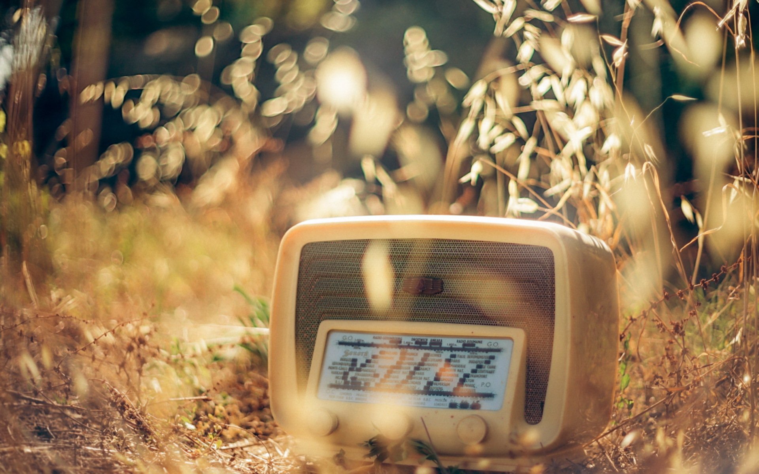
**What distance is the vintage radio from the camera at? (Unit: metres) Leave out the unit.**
1.010

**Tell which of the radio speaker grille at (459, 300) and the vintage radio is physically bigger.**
vintage radio

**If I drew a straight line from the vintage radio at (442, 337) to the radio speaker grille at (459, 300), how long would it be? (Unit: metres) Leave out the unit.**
0.038

